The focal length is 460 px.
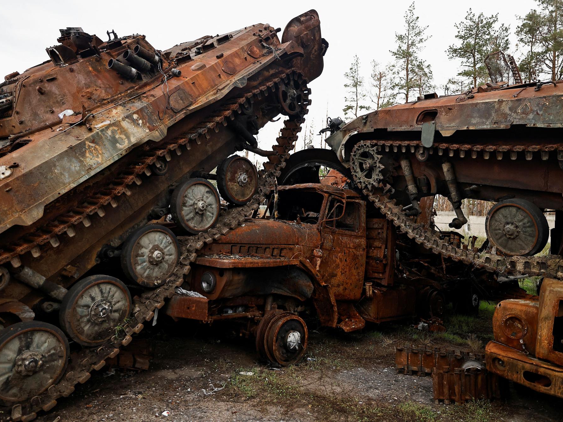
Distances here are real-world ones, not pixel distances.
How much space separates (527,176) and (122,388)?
19.5ft

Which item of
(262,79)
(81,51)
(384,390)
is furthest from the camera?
(262,79)

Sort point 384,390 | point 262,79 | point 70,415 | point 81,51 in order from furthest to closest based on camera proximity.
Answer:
point 262,79 → point 81,51 → point 384,390 → point 70,415

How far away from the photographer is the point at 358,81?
1117 inches

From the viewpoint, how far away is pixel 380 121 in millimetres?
7748

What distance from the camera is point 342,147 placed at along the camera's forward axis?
336 inches

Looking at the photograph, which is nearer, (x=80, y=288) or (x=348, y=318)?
(x=80, y=288)

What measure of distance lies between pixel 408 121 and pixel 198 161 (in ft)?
11.1

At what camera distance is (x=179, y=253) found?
618cm

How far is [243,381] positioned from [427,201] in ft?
17.4

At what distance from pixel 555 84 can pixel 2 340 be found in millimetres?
6986

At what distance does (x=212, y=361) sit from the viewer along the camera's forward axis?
643cm

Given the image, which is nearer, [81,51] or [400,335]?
[81,51]

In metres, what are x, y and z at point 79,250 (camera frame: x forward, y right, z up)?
(5.53, -2.41, -0.47)

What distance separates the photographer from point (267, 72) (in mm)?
7896

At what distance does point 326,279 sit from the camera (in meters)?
7.37

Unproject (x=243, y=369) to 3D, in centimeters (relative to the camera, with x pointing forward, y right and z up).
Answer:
(608, -50, -210)

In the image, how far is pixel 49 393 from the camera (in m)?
4.67

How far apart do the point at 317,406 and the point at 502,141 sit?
4.36 meters

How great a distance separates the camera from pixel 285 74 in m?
8.05

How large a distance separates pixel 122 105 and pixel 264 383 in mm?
3926

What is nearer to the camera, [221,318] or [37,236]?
[37,236]

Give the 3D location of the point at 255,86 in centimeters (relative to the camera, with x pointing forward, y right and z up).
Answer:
(766, -43, 208)
